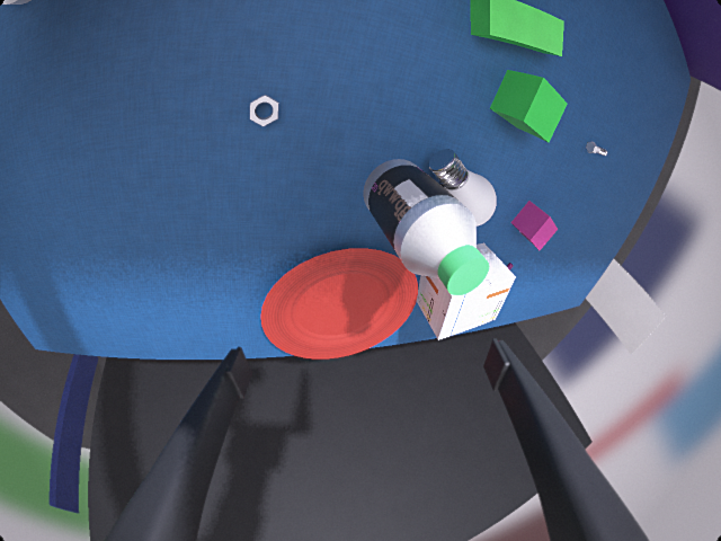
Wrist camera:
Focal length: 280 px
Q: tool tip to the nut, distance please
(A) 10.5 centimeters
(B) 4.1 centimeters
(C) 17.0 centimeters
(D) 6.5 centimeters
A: C
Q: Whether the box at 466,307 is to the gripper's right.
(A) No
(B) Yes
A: B
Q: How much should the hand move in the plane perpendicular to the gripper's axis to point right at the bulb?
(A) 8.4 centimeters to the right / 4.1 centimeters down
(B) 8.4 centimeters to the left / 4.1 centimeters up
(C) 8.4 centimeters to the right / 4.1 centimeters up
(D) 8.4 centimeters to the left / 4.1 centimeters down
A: C
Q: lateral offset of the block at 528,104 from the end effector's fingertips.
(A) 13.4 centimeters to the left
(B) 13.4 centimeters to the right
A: B
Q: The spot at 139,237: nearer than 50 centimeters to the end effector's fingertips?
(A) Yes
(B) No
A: A
